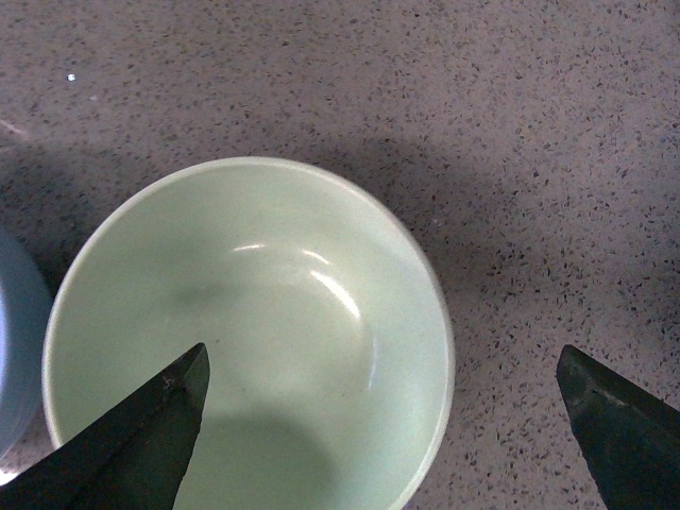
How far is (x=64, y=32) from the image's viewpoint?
0.671 ft

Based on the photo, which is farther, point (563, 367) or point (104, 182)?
point (104, 182)

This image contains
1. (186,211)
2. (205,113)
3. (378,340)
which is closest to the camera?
(186,211)

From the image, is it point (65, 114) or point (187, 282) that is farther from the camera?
point (65, 114)

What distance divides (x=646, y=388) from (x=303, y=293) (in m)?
0.148

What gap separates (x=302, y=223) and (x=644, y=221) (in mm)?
148

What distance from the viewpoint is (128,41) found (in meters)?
0.202

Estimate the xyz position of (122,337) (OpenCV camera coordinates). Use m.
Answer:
(-0.078, 0.028, 0.151)

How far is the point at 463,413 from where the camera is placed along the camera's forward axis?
17.6cm

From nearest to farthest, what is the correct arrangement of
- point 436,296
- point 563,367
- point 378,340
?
1. point 563,367
2. point 436,296
3. point 378,340

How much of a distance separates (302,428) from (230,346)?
4.6cm

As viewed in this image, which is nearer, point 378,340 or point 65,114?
point 378,340

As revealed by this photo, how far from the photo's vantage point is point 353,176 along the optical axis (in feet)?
0.622

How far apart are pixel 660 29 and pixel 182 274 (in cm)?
23.9

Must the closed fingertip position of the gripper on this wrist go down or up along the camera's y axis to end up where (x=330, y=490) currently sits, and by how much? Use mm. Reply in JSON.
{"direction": "down", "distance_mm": 61}

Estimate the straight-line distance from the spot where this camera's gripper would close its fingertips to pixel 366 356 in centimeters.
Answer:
8.0

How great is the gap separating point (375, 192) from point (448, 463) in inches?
4.67

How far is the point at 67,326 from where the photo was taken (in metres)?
0.129

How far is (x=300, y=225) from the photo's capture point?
0.531ft

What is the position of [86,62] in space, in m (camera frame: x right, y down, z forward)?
(-0.123, -0.096, 0.202)

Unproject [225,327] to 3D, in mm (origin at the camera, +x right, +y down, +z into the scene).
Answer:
(-49, 29, 182)

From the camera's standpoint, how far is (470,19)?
196mm

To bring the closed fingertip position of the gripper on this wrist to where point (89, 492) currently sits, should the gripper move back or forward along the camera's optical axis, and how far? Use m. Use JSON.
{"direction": "back", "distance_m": 0.042}

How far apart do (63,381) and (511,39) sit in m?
0.226

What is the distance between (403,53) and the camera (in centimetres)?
19.5

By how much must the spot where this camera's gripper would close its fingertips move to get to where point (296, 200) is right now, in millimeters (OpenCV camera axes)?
(-23, -43, 46)

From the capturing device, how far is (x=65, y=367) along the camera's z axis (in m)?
0.131
